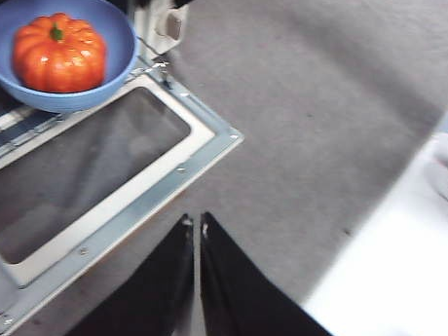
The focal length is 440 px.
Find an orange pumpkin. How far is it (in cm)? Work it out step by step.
Position in the image: (58, 53)
Endpoints: (13, 52), (105, 52)
Size in pixels = 105 − 13 = 92 px
True size ≈ 8.0 cm
Depth = focal length × true size / size in pixels = 440 × 8.0 / 92 = 38.3 cm
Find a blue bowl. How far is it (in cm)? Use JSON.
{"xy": [16, 13], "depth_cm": 41.5}
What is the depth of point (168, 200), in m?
0.42
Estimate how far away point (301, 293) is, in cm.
43.4
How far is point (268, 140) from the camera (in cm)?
54.4
